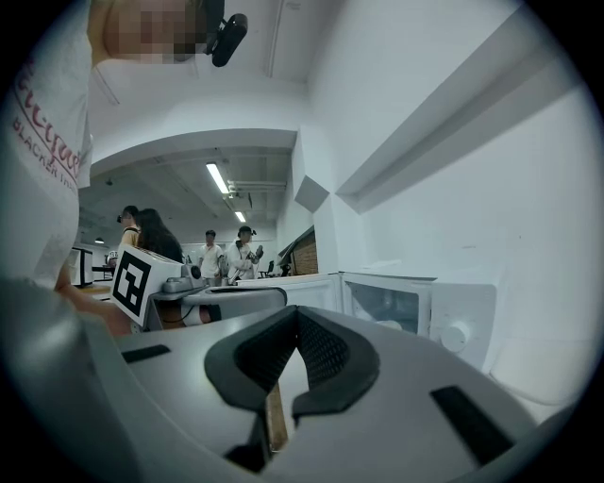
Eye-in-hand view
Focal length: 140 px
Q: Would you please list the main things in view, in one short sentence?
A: In view are a dark gripper, a white microwave, several people, ceiling lights and a black-and-white marker.
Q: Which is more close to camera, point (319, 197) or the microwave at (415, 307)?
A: The microwave at (415, 307).
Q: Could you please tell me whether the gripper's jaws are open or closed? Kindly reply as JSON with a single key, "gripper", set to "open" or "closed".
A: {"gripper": "closed"}
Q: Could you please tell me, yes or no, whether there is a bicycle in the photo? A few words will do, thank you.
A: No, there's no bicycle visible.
